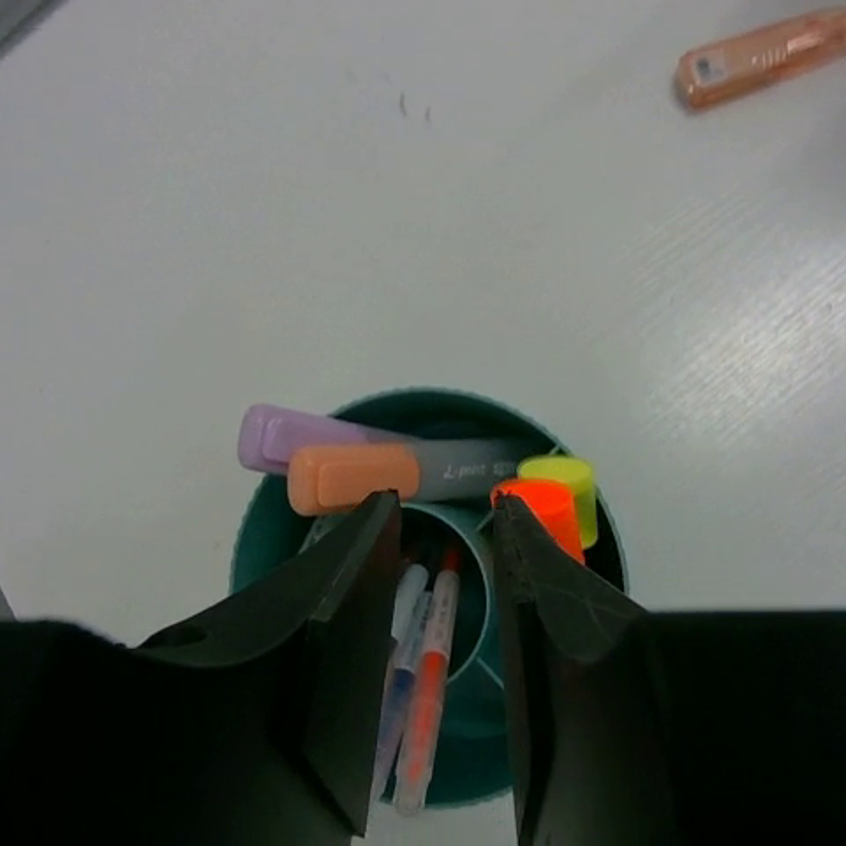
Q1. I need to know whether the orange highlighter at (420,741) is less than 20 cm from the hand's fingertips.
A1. yep

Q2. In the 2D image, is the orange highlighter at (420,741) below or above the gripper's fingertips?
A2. below

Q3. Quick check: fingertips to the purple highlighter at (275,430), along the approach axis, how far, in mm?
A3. 65 mm

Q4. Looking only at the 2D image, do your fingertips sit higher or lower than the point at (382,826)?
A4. higher

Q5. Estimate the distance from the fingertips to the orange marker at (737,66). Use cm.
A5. 29.8 cm

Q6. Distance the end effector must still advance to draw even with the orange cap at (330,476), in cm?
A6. 5.0 cm

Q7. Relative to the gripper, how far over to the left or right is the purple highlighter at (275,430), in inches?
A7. 2.3 in left

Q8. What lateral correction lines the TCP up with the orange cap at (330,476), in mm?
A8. 39 mm left

